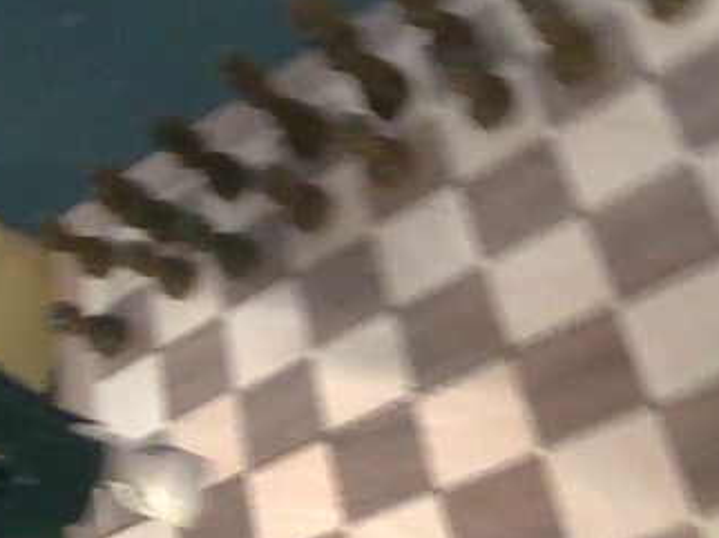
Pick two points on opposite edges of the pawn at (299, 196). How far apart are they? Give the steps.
Actual size: about 2.5 cm
Edges: (274, 166), (323, 224)
Size in the image = sqrt((323 - 274)^2 + (224 - 166)^2) = 76 px
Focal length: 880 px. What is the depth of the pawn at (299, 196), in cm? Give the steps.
Distance = focal length * actual size / size in the image = 880 * 2.5 / 76 = 28.9 cm
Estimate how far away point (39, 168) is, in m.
0.425
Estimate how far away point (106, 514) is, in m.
0.299
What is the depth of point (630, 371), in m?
0.217
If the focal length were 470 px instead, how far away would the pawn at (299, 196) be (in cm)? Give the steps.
Distance = focal length * actual size / size in the image = 470 * 2.5 / 76 = 15.5 cm
